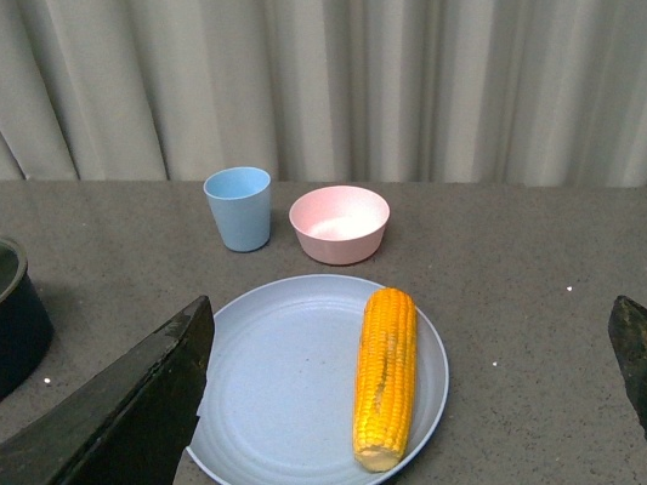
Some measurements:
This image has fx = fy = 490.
Input: how much distance between gripper fingers and the corn near (387, 342)
Report lengths in millimeters.
Output: 312 millimeters.
